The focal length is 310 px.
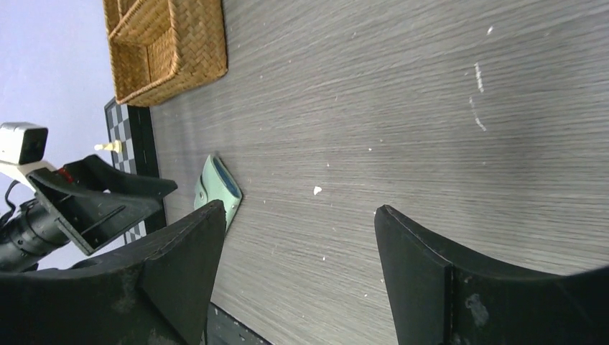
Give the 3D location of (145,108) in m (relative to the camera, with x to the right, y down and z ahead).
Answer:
(-0.289, -0.117, 0.553)

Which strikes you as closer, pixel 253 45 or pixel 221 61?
pixel 253 45

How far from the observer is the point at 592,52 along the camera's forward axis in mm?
142

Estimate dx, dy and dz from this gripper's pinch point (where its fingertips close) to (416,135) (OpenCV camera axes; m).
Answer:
(0.077, -0.042, 0.057)

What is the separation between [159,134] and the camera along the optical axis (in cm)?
53.9

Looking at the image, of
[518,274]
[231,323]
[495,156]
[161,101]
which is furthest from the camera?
[161,101]

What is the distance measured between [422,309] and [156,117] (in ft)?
1.822

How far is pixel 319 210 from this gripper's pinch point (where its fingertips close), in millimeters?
133

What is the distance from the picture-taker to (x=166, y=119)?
0.510m

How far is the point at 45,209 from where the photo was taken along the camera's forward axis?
0.343 meters

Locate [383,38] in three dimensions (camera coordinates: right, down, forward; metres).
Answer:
(0.054, -0.094, 0.215)

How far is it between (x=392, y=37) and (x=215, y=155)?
27.4 cm

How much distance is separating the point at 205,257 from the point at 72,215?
11.21 inches

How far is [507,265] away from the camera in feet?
0.245

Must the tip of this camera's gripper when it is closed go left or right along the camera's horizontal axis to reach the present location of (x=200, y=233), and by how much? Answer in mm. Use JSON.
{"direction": "left", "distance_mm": 36}

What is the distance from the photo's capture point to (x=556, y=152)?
155mm

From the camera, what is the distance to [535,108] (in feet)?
0.521

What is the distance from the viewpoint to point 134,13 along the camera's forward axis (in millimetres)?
402

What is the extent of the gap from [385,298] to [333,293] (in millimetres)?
56

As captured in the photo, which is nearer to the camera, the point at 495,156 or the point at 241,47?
the point at 495,156

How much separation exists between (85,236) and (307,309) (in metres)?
0.241

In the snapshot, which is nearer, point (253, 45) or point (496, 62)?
point (496, 62)

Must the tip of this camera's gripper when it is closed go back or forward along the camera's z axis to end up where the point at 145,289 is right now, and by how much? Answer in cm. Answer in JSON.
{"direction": "back", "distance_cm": 7.5}

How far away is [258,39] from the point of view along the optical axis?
1.026ft

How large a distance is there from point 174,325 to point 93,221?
0.302 meters

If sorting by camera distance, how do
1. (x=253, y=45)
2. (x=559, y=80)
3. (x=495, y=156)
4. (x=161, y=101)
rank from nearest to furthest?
(x=559, y=80)
(x=495, y=156)
(x=253, y=45)
(x=161, y=101)

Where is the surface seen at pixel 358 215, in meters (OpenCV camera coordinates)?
(0.042, 0.034, 0.250)
